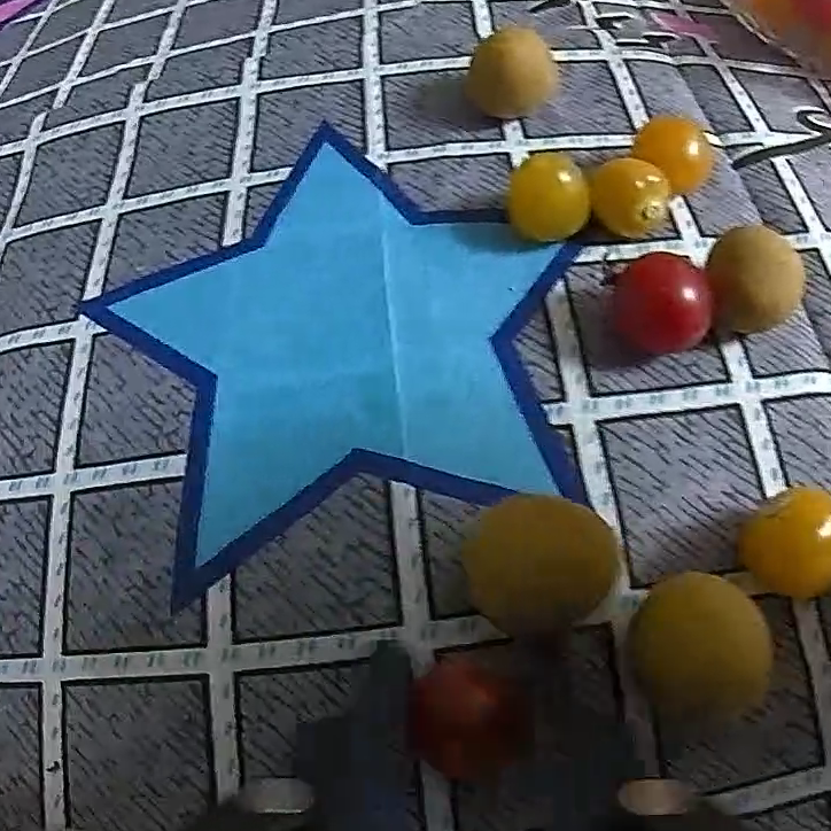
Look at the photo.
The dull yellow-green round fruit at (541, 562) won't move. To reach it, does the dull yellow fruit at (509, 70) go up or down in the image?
down

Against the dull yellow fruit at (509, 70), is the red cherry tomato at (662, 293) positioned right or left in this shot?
right

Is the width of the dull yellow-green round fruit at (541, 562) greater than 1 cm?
yes

